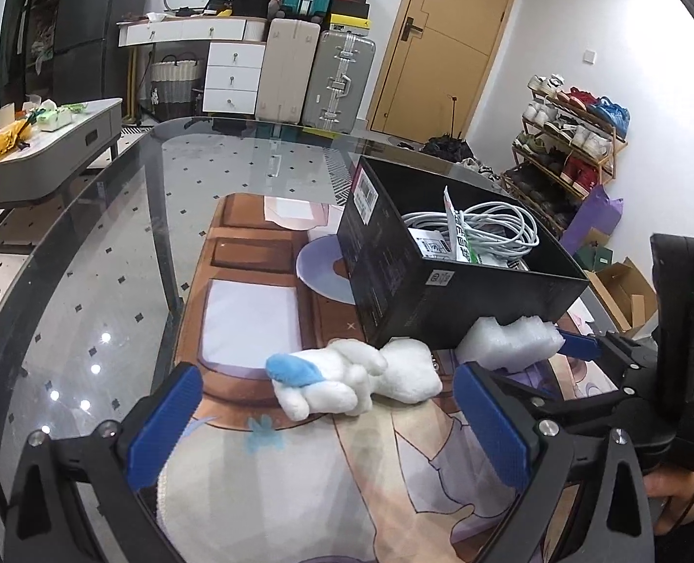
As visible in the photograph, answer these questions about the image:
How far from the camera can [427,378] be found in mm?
150

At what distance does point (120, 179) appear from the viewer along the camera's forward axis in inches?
10.27

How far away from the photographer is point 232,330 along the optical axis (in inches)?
6.31

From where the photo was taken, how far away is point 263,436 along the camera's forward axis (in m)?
0.123

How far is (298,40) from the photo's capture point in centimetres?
131.8

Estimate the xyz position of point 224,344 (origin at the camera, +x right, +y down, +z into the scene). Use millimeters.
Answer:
(-67, 35, 152)

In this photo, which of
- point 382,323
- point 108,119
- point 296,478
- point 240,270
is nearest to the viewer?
point 296,478

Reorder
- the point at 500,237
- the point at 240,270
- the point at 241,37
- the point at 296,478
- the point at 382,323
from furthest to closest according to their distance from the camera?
the point at 241,37 → the point at 500,237 → the point at 240,270 → the point at 382,323 → the point at 296,478

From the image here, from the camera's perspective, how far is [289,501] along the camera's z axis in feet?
0.340

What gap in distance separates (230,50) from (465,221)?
1.856 metres

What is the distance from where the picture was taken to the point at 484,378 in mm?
93

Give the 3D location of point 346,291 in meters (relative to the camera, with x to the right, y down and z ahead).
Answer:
(0.000, 0.007, 0.209)

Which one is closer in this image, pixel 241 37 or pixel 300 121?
pixel 241 37

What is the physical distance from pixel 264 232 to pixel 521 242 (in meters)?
0.210

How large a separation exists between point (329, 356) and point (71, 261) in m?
0.223

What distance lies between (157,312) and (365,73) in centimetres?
189.0

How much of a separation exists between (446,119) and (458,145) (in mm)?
356

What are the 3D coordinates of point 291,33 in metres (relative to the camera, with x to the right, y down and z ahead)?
(-0.294, -1.442, 1.279)

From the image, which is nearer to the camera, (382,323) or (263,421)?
(263,421)

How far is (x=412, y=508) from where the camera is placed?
113mm

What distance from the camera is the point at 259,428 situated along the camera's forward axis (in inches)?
4.93

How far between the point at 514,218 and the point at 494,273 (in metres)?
0.119

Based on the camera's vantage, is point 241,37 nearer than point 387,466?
No
